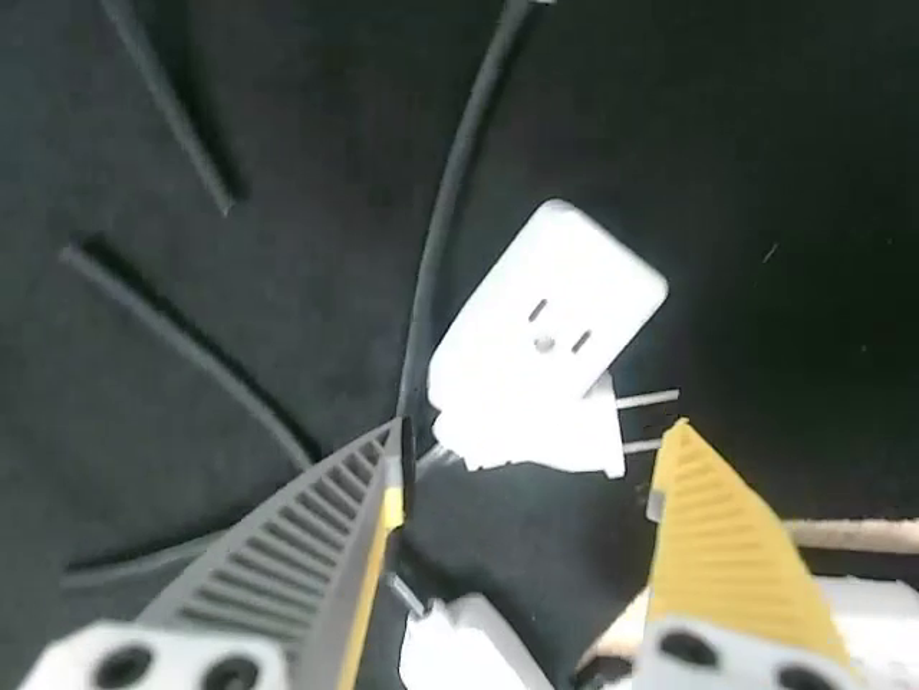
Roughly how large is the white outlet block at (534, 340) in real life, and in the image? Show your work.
Actual span ≈ 4.9 cm
Opposite edges: (483, 409), (612, 238)
Span in the image = √((612 − 483)² + (409 − 238)²) = 214 px
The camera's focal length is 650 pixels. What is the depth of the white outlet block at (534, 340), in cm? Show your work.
Distance from the camera = focal length × actual span ÷ span in the image = 650 × 4.9 ÷ 214 = 14.9 cm
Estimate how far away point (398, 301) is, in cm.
15.8
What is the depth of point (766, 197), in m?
0.145
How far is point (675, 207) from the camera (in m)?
0.146
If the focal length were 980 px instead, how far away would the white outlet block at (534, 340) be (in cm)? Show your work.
Distance from the camera = focal length × actual span ÷ span in the image = 980 × 4.9 ÷ 214 = 22.4 cm
